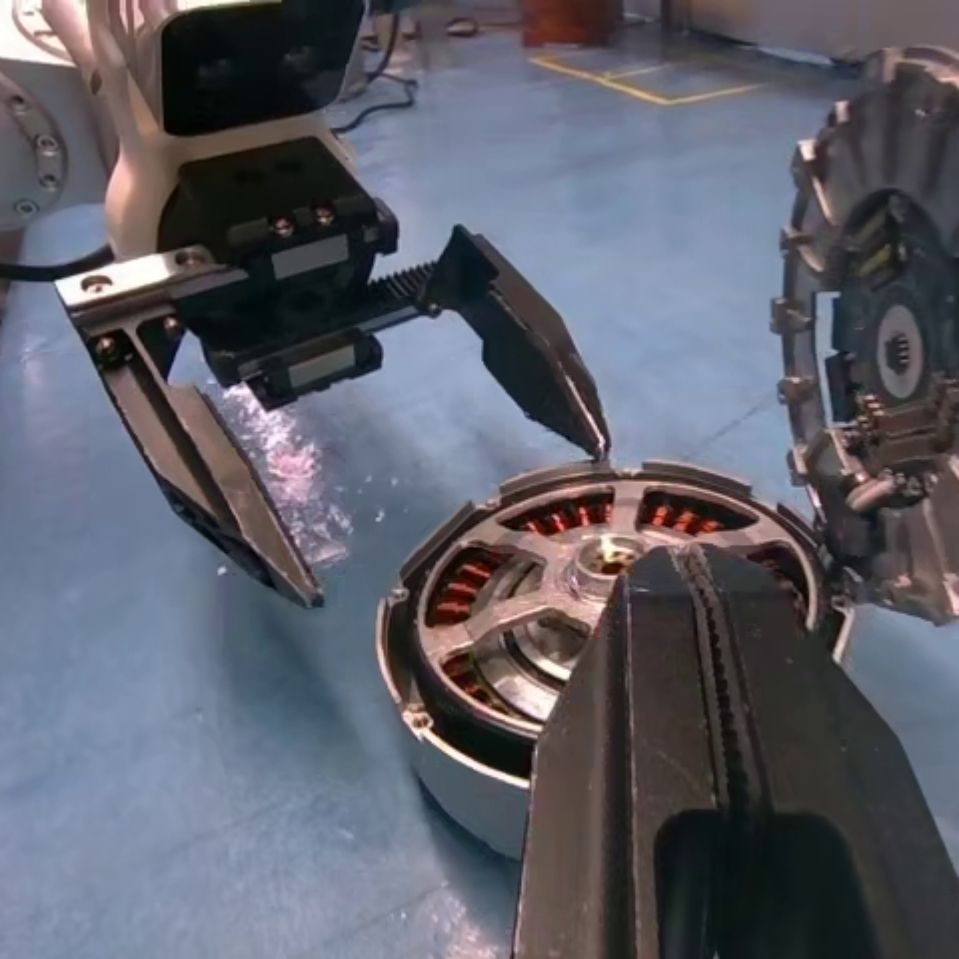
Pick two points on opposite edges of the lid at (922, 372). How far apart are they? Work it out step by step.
Real size ≈ 8.6 cm
Endpoints: (922, 48), (922, 616)
Size in the image = 616 − 48 = 568 px
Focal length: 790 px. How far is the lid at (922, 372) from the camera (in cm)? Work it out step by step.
Distance = focal length × real size / size in the image = 790 × 8.6 / 568 = 12.0 cm
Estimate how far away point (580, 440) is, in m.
0.196
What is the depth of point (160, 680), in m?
0.188
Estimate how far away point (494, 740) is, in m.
0.136
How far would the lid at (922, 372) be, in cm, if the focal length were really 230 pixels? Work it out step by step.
Distance = focal length × real size / size in the image = 230 × 8.6 / 568 = 3.5 cm
